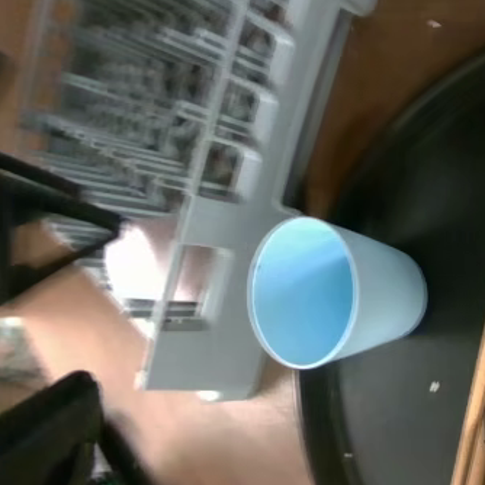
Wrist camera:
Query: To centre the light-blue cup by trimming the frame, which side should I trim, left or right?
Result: left
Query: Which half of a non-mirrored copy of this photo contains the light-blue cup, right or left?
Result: right
